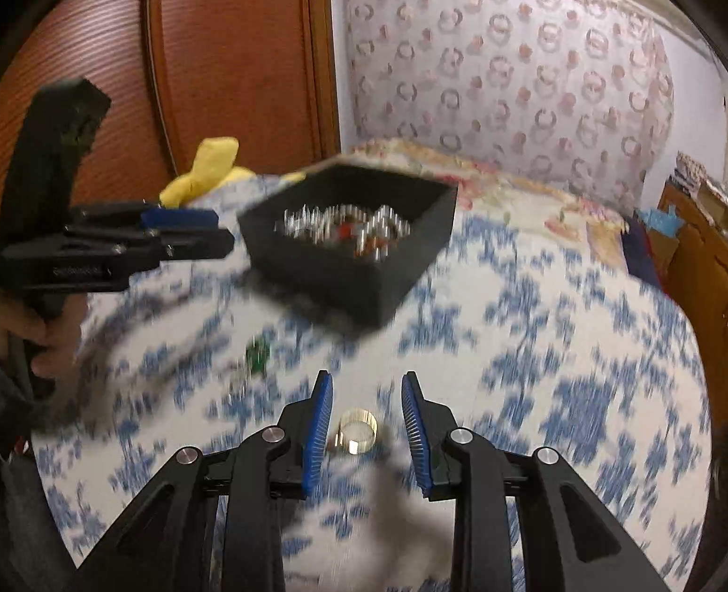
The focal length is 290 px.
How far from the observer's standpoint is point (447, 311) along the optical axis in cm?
19.4

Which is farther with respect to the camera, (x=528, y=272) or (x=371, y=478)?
(x=528, y=272)

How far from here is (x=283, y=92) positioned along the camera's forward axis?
938mm

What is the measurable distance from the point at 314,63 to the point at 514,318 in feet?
4.467

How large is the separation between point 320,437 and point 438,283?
159mm

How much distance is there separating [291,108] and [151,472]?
129.1cm

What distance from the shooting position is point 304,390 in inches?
6.16

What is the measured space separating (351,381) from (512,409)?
0.308 feet

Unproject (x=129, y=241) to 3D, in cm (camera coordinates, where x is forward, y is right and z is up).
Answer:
(10.1, -11.0, 2.7)

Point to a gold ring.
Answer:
[358, 430]

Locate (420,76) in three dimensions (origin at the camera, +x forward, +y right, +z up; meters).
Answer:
(1.545, 0.380, 1.522)

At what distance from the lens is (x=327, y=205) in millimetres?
283

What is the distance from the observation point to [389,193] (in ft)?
0.834

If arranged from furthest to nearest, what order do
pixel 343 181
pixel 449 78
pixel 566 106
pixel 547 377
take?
pixel 449 78 → pixel 566 106 → pixel 343 181 → pixel 547 377

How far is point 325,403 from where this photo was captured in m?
0.096

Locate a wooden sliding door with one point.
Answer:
[204,77]

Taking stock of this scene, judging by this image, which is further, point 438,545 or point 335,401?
point 335,401

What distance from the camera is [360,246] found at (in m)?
0.217

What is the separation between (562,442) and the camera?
117mm
